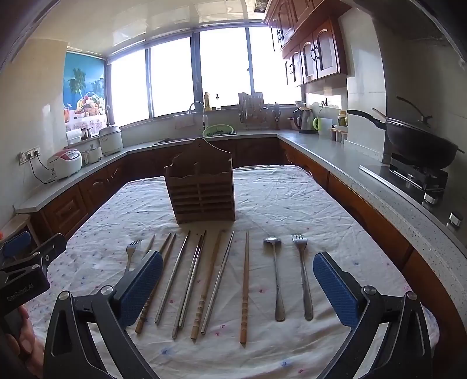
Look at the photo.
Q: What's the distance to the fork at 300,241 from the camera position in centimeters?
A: approx. 31.4 centimetres
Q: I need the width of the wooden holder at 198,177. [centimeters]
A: approx. 14.7 centimetres
